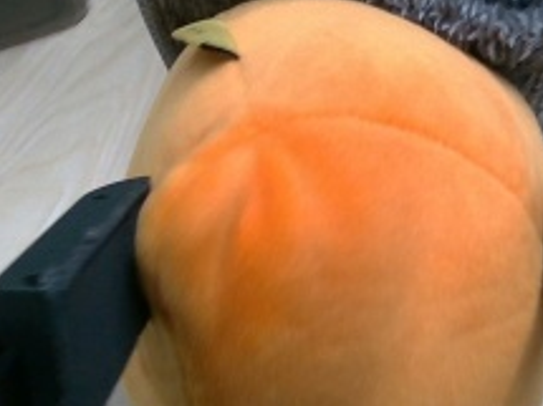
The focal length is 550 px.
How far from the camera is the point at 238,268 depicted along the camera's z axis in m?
0.076

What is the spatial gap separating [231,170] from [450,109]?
0.034m

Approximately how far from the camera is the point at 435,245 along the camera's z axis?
77 millimetres

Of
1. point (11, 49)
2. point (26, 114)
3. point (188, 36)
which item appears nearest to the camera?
point (188, 36)

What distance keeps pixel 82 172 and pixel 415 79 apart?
18.7cm

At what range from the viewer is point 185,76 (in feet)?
0.306

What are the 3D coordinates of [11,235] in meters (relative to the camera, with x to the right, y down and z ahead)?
(-0.099, 0.012, 0.217)

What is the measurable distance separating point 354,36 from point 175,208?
0.126 feet

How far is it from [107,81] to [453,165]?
0.234 meters

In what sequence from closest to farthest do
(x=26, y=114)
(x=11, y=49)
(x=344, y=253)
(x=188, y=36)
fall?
1. (x=344, y=253)
2. (x=188, y=36)
3. (x=26, y=114)
4. (x=11, y=49)

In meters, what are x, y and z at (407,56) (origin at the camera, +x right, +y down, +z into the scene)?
(0.021, -0.023, 0.083)

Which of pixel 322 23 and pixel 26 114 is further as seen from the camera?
pixel 26 114

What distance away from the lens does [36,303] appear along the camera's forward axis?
0.216ft

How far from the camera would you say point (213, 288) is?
0.077m

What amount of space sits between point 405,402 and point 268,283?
0.026m

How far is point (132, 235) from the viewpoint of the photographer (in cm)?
8.6

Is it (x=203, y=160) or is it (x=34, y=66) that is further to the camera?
(x=34, y=66)

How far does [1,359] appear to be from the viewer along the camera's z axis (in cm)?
6.8

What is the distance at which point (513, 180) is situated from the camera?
3.24 inches

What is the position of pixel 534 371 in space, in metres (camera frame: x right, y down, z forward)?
(0.043, 0.028, 0.088)

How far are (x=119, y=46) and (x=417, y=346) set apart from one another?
264mm

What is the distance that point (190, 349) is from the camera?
8.0 centimetres
